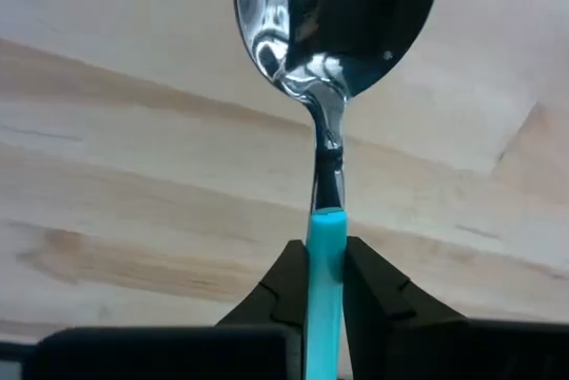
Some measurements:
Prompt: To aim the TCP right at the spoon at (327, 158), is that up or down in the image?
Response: The gripper, to aim squarely at the spoon at (327, 158), must move in the image up.

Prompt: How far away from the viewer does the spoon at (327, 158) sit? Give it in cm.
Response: The camera sees the spoon at (327, 158) at a depth of 9.1 cm.

